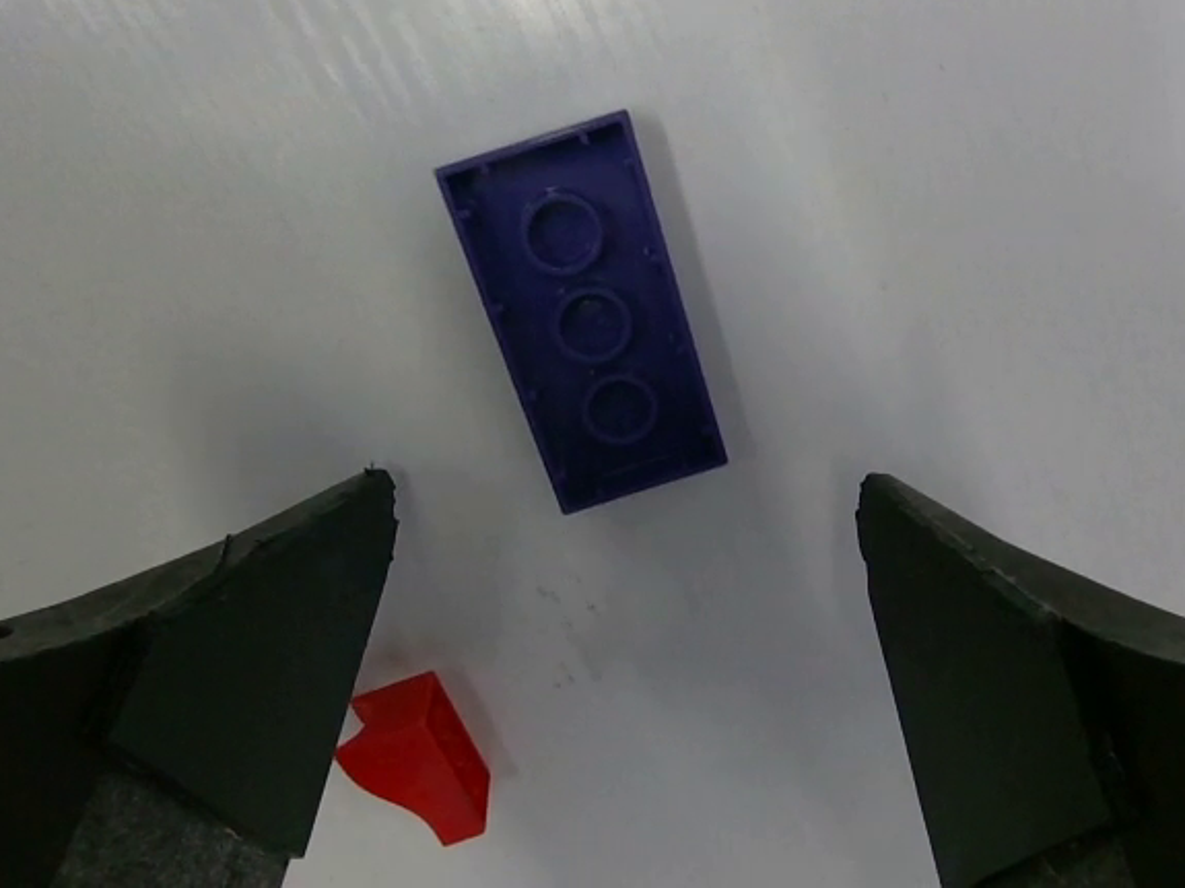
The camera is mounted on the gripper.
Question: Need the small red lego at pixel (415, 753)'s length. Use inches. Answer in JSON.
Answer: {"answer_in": 1.5}

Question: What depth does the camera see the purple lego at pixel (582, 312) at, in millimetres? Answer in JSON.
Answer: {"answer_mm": 142}

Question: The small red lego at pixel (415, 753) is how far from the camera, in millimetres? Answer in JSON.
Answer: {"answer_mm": 161}

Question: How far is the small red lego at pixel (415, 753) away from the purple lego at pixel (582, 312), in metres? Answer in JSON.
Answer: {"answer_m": 0.095}

